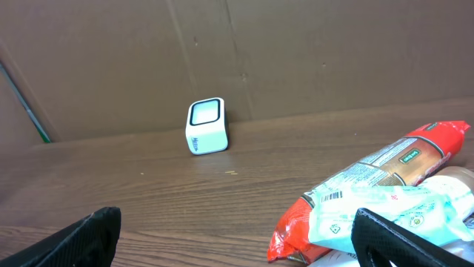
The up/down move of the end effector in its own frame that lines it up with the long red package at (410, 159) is 0.079 m down.
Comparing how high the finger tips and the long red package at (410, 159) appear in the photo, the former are lower.
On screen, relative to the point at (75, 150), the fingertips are lower.
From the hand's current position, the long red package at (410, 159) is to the right.
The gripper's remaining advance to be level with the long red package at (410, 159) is 0.181 m.
